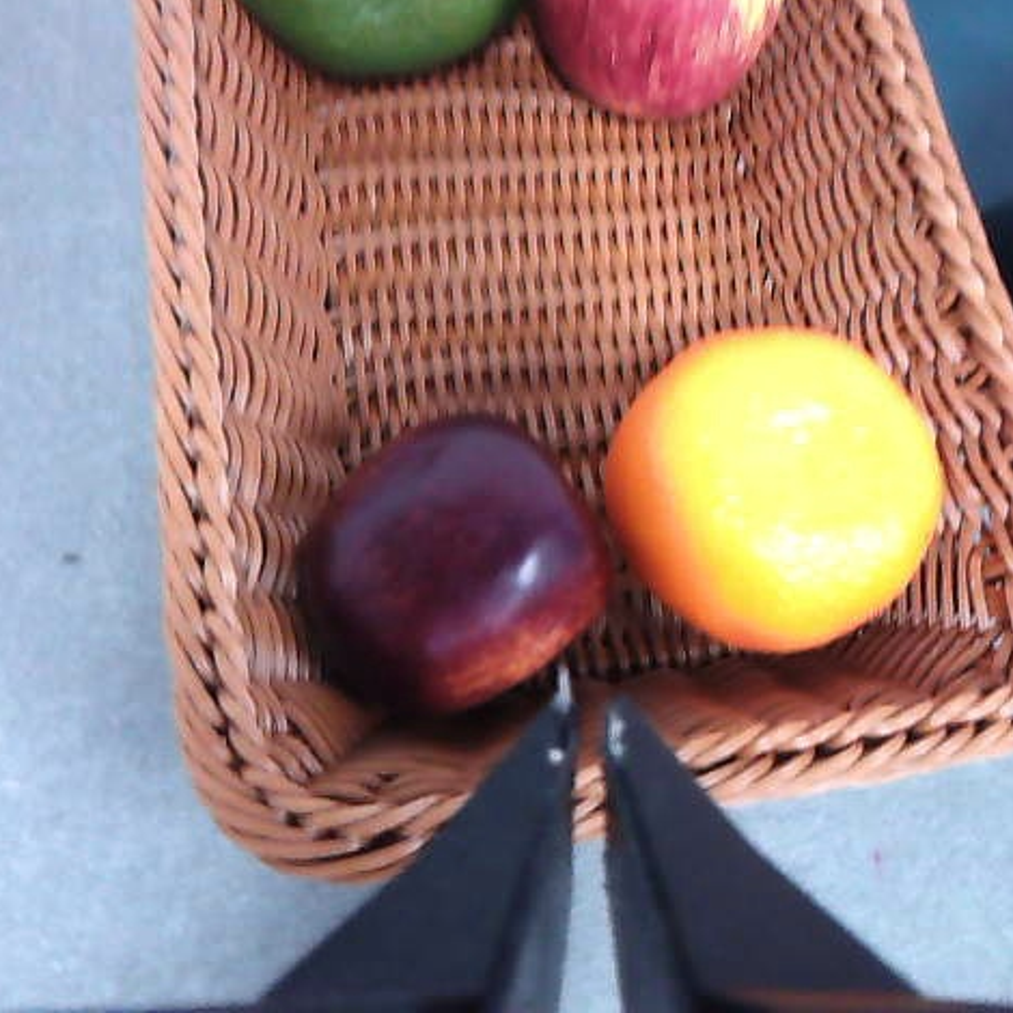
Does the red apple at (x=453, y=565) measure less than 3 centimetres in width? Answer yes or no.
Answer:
No
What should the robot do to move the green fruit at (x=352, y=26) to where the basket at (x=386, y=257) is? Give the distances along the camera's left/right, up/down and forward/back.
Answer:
0.5 centimetres right, then 5.7 centimetres down, then 1.6 centimetres forward
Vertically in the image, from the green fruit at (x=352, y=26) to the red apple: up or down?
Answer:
Down
